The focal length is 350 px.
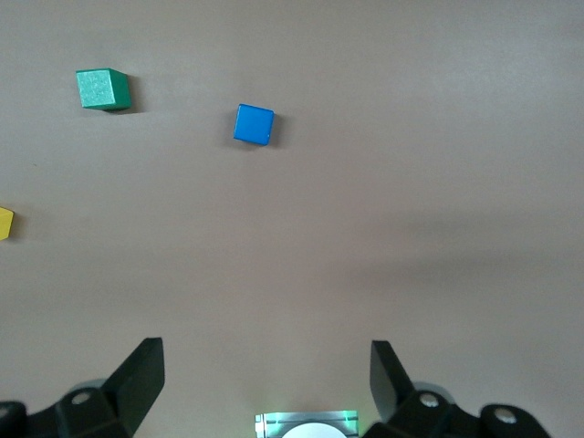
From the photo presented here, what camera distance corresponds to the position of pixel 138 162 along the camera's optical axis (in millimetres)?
559

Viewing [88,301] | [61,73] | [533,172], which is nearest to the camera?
[61,73]

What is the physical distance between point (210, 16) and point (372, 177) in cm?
34.2

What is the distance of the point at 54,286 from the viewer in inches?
23.85

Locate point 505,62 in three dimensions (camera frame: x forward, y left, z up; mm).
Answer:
(527, -318, 238)

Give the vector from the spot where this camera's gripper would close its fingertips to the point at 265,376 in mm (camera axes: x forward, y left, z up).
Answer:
(483, 43, -227)

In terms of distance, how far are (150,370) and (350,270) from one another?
491 millimetres

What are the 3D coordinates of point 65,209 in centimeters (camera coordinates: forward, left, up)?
(57.5, 37.6, 1.8)

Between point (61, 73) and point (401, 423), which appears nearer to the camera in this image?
point (401, 423)

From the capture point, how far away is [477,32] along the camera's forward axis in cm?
51.8

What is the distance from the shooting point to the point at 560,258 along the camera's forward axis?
1.962 feet

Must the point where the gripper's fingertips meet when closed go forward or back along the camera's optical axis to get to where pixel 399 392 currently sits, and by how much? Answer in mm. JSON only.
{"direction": "back", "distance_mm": 50}

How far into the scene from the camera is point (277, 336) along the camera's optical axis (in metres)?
0.629

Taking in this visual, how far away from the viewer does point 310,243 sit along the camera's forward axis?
59.0 centimetres

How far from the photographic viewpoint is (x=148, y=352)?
0.134 meters

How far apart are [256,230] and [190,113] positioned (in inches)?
8.28

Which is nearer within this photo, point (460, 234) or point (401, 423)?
point (401, 423)

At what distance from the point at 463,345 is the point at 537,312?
0.466 feet

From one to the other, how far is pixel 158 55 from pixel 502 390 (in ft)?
2.726

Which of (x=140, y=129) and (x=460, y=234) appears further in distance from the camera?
(x=460, y=234)

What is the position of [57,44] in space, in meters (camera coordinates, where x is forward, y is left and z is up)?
(0.518, 0.352, 0.261)

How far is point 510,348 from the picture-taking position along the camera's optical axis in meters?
0.637

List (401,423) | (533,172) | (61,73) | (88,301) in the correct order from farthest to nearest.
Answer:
1. (88,301)
2. (533,172)
3. (61,73)
4. (401,423)

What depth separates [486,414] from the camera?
0.320 feet

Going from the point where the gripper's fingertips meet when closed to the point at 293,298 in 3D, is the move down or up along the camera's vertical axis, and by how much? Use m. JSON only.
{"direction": "down", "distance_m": 0.076}

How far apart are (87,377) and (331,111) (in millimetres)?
643

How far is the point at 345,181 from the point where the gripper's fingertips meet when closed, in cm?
43.1
